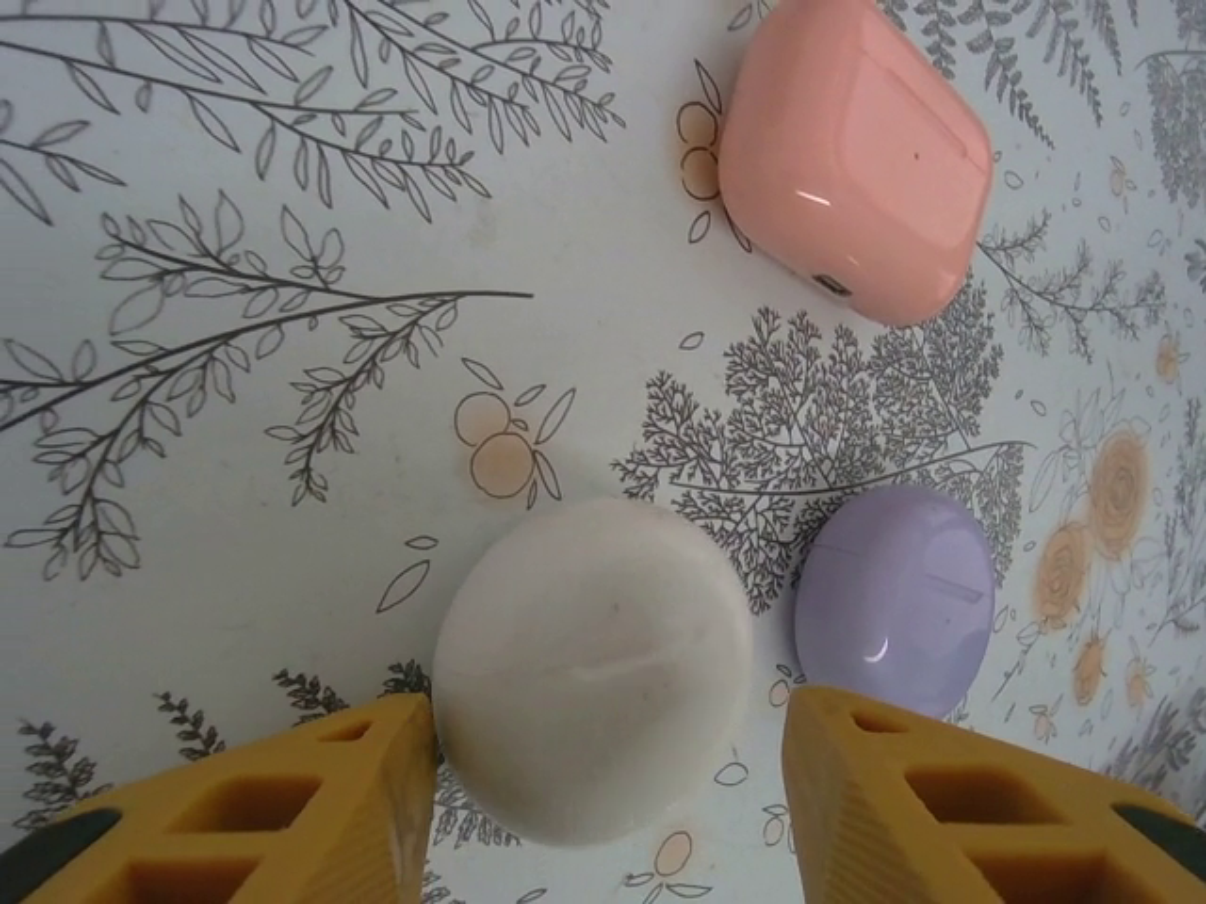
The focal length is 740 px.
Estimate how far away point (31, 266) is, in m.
0.077
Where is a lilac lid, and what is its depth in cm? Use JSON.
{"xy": [897, 592], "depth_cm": 13.6}
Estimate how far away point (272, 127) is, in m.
0.089
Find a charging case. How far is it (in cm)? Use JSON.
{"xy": [856, 161], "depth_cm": 11.9}
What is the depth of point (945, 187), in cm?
13.3
